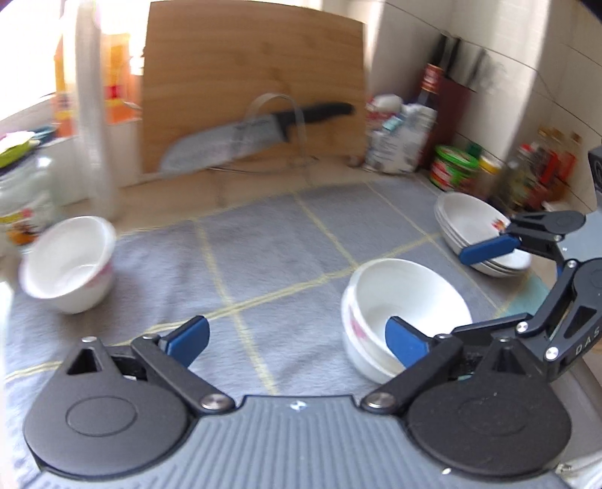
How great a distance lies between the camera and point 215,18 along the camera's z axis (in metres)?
0.264

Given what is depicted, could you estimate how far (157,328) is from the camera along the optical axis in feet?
0.728

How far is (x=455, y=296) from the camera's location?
21.8cm

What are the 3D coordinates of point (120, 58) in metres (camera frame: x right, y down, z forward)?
(-0.239, -0.262, 0.251)

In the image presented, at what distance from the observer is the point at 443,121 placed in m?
0.515

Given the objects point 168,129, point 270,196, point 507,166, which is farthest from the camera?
point 507,166

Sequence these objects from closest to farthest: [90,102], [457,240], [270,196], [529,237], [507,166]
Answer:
[529,237], [90,102], [457,240], [270,196], [507,166]

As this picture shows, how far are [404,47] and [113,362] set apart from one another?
26.79 inches

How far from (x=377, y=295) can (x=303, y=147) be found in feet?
0.828

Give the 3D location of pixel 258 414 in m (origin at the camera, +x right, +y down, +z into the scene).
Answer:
(-0.008, 0.034, 0.051)

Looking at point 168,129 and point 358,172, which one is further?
point 358,172

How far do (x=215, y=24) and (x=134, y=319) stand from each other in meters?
0.374

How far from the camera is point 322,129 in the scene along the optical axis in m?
0.396

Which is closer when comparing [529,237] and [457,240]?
[529,237]

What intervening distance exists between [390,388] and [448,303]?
19.6 centimetres

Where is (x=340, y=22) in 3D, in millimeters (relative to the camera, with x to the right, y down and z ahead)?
(71, -373, 335)

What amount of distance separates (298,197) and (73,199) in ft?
1.204

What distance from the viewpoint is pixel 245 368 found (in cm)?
21.5

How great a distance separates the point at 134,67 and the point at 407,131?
1.576ft

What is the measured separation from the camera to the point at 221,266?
292 mm

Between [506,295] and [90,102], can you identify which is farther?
[506,295]

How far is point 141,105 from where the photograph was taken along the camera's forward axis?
274 mm

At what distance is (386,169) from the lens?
1.697 feet
